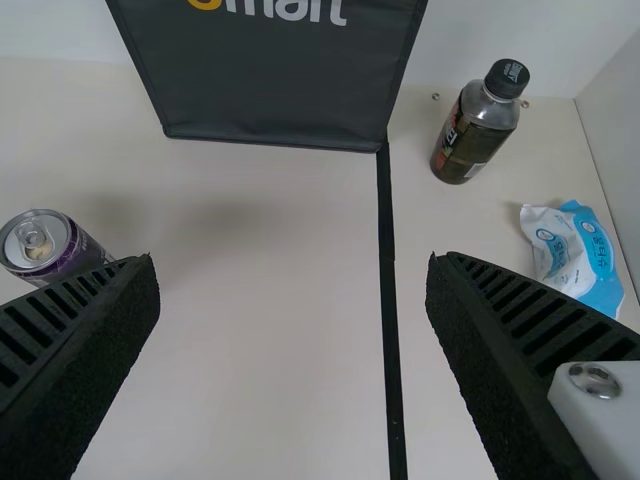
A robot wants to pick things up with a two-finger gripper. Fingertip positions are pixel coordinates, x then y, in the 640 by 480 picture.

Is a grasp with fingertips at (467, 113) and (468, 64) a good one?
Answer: No

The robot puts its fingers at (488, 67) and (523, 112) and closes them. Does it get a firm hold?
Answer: Yes

